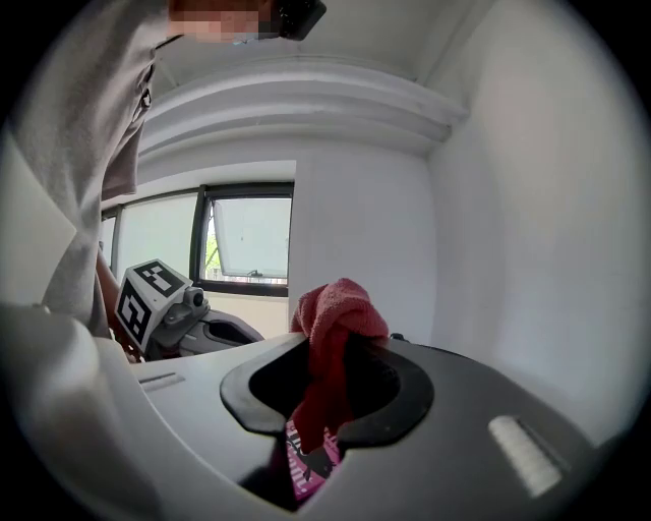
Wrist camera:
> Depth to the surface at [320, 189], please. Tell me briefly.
0.97 meters, roughly.
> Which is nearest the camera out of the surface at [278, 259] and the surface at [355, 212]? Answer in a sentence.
The nearer one is the surface at [355, 212].
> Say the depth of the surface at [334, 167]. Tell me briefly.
1.00 meters from the camera.
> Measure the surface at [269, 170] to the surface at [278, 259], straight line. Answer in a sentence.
My estimate is 0.76 meters.
